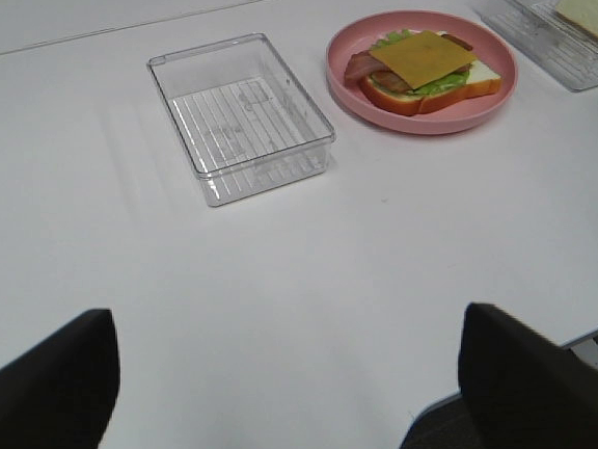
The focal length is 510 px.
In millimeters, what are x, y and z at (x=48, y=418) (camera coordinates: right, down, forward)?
(-43, 33, 88)

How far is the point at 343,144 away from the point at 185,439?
0.31m

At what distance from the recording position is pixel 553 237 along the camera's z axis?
0.46m

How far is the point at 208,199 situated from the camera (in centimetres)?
47.0

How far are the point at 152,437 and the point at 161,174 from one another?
0.808ft

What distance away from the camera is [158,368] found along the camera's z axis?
14.74 inches

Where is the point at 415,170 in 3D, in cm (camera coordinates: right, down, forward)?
(11.5, -5.3, 50.5)

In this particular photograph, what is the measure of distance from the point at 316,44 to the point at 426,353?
1.375 feet

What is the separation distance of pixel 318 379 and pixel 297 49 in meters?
0.42

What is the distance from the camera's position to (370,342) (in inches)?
15.35

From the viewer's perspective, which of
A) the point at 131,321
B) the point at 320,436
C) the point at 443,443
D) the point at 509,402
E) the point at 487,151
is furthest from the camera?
the point at 443,443

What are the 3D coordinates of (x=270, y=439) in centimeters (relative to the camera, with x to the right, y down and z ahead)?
(-1.9, 14.1, 34.6)

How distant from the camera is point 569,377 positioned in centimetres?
8.7

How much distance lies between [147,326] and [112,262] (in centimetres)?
7.3

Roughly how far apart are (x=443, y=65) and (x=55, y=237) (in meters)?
0.42

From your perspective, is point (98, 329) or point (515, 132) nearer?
point (98, 329)

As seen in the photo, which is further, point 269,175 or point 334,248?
point 269,175

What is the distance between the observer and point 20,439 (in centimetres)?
7.9

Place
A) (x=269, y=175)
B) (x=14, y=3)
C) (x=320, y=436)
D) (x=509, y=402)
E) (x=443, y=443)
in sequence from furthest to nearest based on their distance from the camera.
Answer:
(x=443, y=443)
(x=14, y=3)
(x=269, y=175)
(x=320, y=436)
(x=509, y=402)

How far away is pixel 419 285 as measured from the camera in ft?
1.38

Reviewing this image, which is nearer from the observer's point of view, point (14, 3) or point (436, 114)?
point (436, 114)

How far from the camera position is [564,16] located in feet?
2.20

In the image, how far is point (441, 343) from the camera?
0.39 metres
